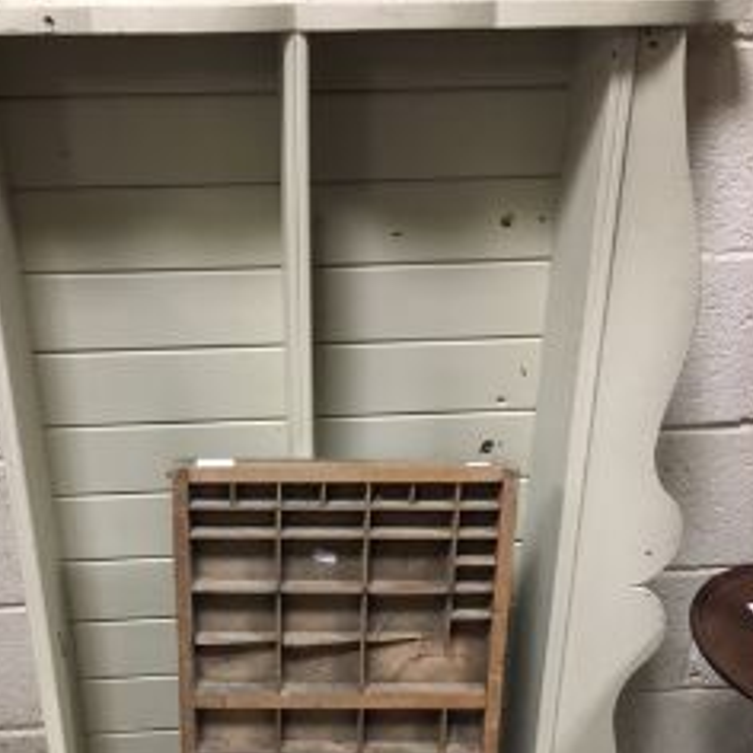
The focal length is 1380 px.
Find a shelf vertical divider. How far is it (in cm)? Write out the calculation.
Position in the image: (298, 240)
Edges: (295, 33), (301, 457)
Span in pixels = √((301 − 295)² + (457 − 33)²) = 424 px
True span ≈ 52.0 cm
Distance from the camera = focal length × true span / span in pixels = 1380 × 52.0 / 424 = 169.2 cm
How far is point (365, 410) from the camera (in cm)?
196.0
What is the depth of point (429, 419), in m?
1.973
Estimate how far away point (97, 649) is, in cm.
207.0
